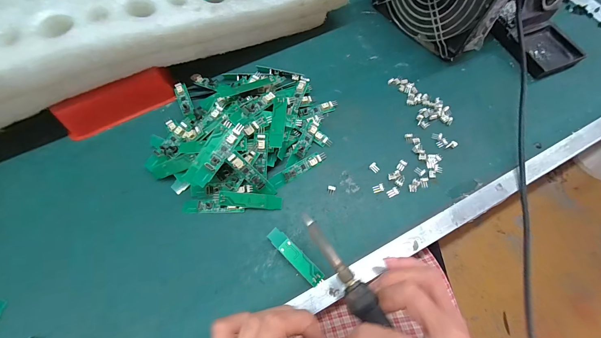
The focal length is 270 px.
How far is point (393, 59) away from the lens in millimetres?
360

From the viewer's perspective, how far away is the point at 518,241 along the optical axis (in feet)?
3.204

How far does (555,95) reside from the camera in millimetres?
331

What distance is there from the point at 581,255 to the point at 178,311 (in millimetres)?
1393

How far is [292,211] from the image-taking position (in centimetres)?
27.8

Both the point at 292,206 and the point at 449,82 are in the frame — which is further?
the point at 449,82

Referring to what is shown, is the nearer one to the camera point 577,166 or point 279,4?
point 279,4

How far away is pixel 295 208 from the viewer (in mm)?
279

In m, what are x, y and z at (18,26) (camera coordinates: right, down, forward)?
(-0.241, -0.122, 0.232)

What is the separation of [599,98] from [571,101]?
0.036 metres

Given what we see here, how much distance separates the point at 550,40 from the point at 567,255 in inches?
41.43

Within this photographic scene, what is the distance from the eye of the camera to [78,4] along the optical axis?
24.6 centimetres

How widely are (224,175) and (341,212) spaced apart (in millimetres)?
127

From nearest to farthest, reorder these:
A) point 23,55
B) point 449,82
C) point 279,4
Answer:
point 23,55 < point 279,4 < point 449,82

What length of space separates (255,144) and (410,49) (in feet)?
0.832

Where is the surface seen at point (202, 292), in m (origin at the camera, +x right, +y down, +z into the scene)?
(-0.090, 0.114, 0.250)

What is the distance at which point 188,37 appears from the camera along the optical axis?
28.4 cm

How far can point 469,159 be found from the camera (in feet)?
0.992

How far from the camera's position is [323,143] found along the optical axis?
30.6 centimetres

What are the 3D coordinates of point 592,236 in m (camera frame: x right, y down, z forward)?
(1.100, 0.256, 1.019)

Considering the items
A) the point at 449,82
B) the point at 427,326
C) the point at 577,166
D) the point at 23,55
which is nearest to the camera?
the point at 427,326

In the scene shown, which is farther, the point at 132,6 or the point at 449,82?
the point at 449,82

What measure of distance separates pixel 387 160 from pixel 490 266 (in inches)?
37.01
